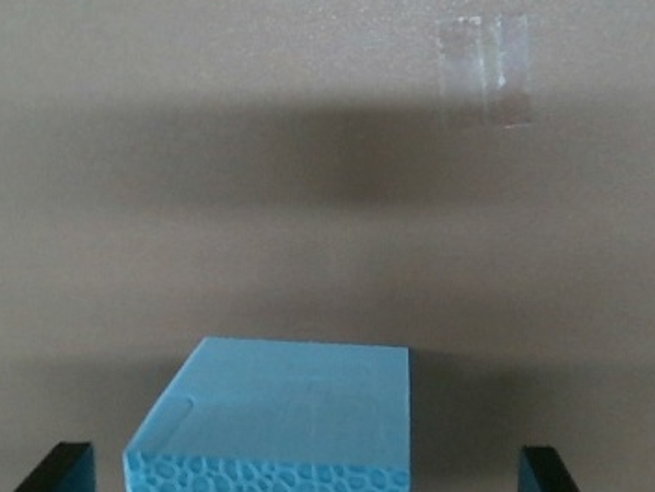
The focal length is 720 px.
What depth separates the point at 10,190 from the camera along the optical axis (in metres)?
0.217

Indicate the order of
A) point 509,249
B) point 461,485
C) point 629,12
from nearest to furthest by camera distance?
point 629,12
point 509,249
point 461,485

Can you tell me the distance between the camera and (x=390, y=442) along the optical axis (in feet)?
0.570

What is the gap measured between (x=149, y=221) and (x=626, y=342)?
0.478 feet

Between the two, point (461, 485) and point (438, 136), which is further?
point (461, 485)

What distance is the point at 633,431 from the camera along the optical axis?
0.219 m

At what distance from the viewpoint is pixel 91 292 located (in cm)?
22.4

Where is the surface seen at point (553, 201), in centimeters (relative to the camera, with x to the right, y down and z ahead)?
(6.5, -1.3, 20.2)

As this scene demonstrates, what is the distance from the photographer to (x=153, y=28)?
20.0 cm

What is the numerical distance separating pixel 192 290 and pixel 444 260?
0.076 meters

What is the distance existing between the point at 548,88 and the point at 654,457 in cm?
11.8

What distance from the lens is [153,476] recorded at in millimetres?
168

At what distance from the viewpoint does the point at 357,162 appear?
0.206 m

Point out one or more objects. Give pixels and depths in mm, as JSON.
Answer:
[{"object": "blue block", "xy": [271, 479], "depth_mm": 166}]

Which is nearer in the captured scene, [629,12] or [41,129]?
[629,12]

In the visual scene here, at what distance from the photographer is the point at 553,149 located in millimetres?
198

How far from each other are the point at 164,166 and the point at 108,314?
50mm

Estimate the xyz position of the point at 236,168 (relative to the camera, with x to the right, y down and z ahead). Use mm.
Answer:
(-26, -23, 209)
